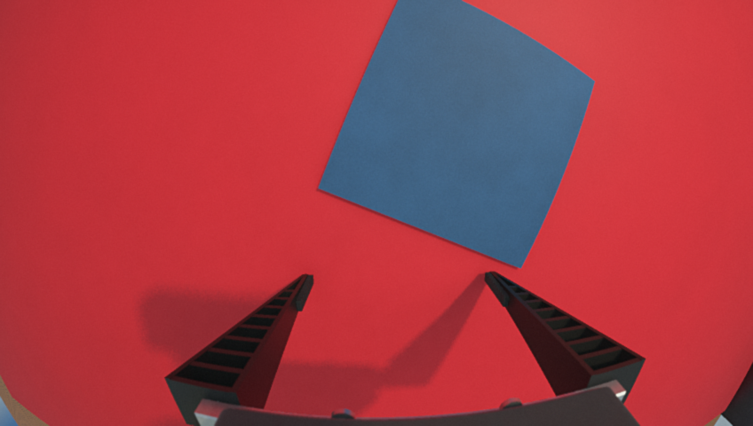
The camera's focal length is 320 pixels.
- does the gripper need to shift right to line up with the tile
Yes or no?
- Yes
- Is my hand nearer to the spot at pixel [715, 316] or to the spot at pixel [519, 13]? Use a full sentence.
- Weighing the spot at pixel [715, 316] against the spot at pixel [519, 13], the one closer to the hand is the spot at pixel [519, 13].
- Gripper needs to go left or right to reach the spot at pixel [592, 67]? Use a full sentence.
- Compared with the jaws, the spot at pixel [592, 67] is off to the right.
